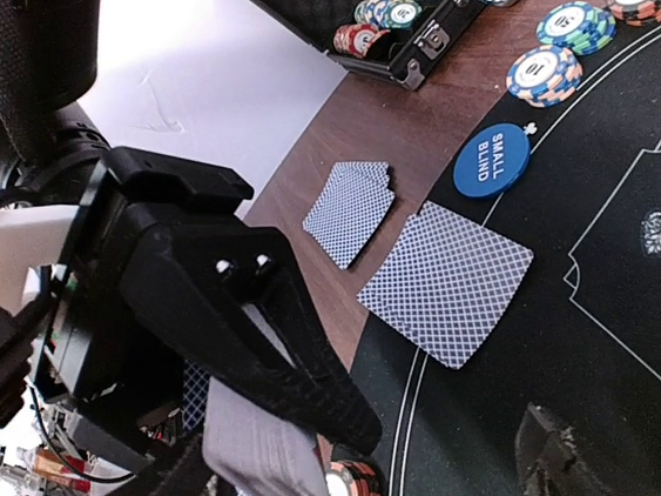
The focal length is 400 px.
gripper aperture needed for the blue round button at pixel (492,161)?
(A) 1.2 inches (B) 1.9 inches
(B)
